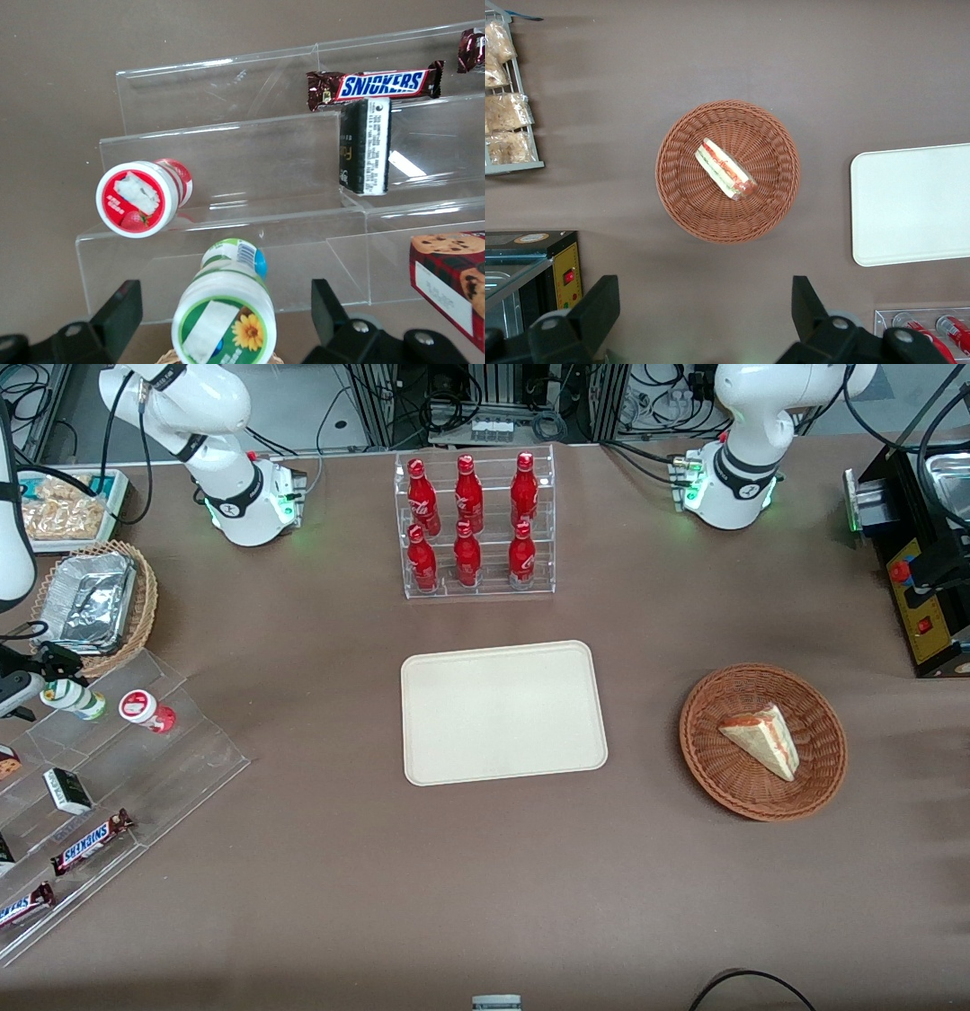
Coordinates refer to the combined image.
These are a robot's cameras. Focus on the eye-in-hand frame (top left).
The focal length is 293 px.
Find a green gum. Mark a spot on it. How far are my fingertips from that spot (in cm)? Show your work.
Where the fingertips would meet: pixel (227, 282), depth ≈ 15.5 cm
Green gum: pixel (223, 318), depth ≈ 14.6 cm
Ahead = object depth - fingertip depth = 14.6 - 15.5 = -0.9 cm
Right of the fingertips ≈ -0.1 cm
Down from the fingertips ≈ 1.5 cm
Total distance = sqrt(ahead^2 + right^2 + down^2) = sqrt((-0.9)^2 + (-0.1)^2 + 1.5^2) = 1.8 cm
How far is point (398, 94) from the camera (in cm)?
30.7
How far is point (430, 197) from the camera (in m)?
0.336
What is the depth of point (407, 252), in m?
0.225
